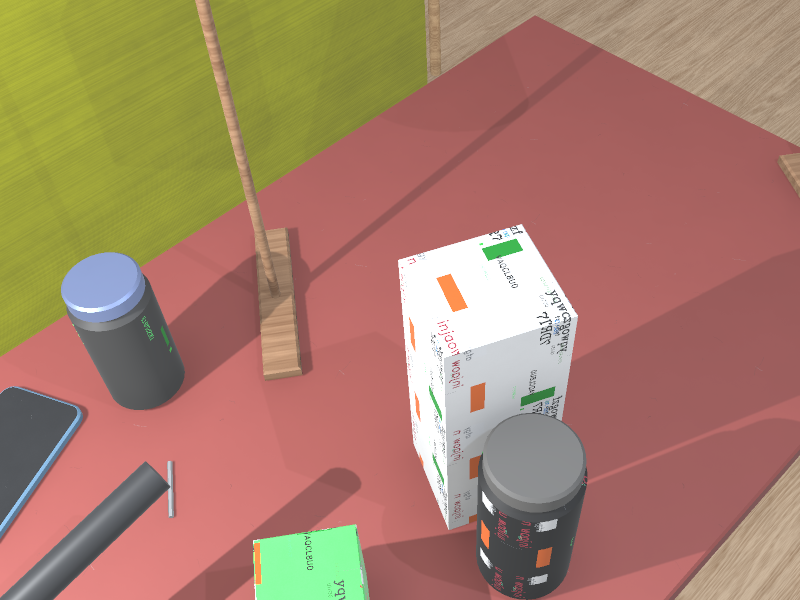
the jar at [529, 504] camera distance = 49.0cm
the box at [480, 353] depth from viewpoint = 47.7cm
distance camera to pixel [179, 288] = 78.6cm
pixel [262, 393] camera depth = 71.0cm
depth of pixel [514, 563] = 54.7cm
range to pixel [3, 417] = 69.9cm
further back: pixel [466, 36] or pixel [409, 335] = pixel [466, 36]
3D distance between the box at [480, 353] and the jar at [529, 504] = 8.9cm
